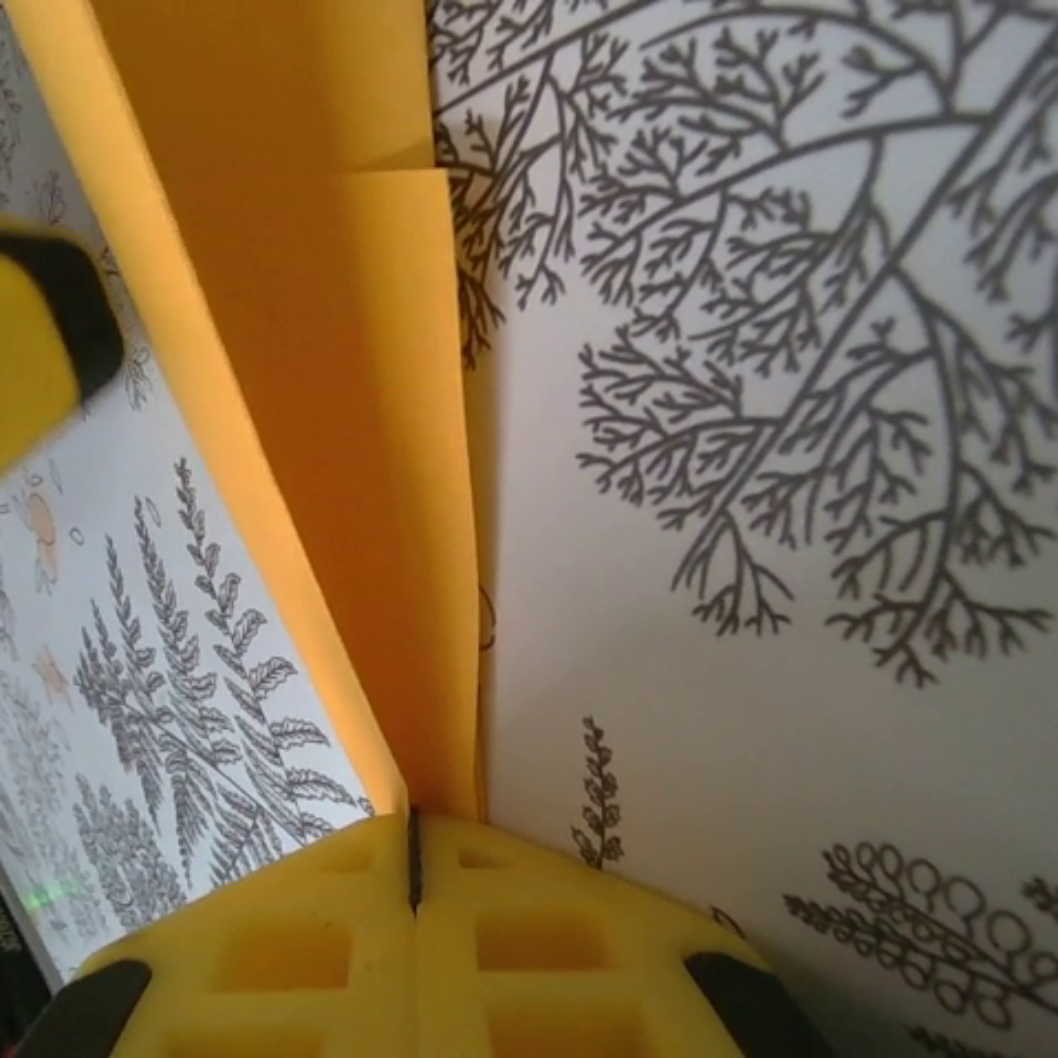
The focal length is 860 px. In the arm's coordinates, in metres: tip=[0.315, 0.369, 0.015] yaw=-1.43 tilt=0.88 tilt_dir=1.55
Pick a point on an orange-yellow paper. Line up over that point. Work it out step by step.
Orange-yellow paper: pixel (214, 120)
Going straight down, the gripper lands at: (437, 843)
Gap right in the picture ≈ -0.012 m
Gap up in the picture ≈ 0.073 m
Picture right, in the arm's axes = (cos(yaw), sin(yaw)) = (cos(-1.43), sin(-1.43)) = (0.140, -0.990)
Picture up, in the arm's axes = (-sin(yaw), cos(yaw)) = (0.990, 0.140)
Move = gap right × picture right + gap up × picture up = -0.012 × (0.140, -0.990) + 0.073 × (0.990, 0.140) = (0.071, 0.022) m
New position = tip + move = (0.315, 0.369) + (0.071, 0.022) = (0.386, 0.391) m
Distance to move = √(0.071² + 0.022²) = 0.074 m
Lined up before moving (within 0.02 m)? 0.074 ≥ 0.02, so no
